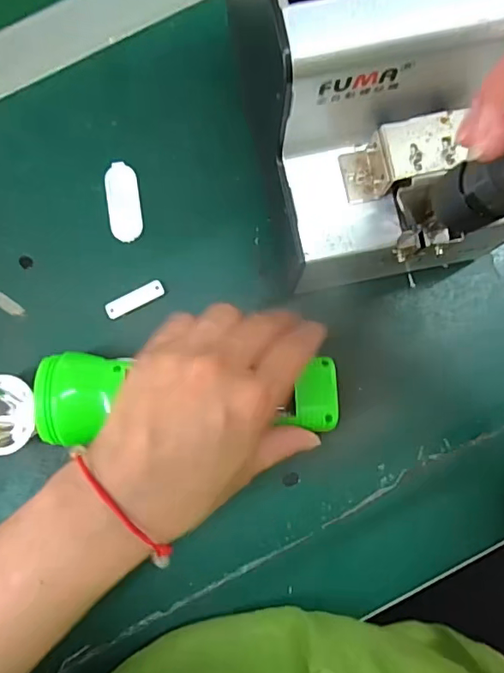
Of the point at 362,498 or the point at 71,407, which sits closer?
the point at 71,407

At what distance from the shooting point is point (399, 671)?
248mm

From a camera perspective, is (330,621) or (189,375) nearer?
(189,375)

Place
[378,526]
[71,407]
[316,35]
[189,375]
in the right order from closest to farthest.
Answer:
[316,35] < [189,375] < [71,407] < [378,526]

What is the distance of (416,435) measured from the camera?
32.0 cm

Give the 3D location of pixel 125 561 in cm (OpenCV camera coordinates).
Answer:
(-5.2, 9.3, 20.7)

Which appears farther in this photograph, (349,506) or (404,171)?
(349,506)

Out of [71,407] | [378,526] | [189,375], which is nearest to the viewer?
[189,375]

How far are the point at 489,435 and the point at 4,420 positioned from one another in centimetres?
29.5

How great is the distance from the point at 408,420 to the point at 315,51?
21.7 centimetres

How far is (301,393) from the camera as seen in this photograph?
28.6cm

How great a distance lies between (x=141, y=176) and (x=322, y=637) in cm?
29.4

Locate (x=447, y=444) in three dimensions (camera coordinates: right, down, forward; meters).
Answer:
(0.121, 0.068, 0.318)

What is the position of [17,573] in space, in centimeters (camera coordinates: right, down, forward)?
(-9.5, 9.6, 20.2)

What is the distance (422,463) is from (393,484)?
2.2cm

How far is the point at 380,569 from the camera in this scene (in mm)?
304

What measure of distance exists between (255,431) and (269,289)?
0.132m

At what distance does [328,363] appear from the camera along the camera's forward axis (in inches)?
11.51

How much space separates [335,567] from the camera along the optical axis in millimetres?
305

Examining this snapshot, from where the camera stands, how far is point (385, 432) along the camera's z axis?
1.047ft

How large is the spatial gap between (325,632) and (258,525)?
0.224ft

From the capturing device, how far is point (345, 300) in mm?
327

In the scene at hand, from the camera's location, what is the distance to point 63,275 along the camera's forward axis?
0.327 metres
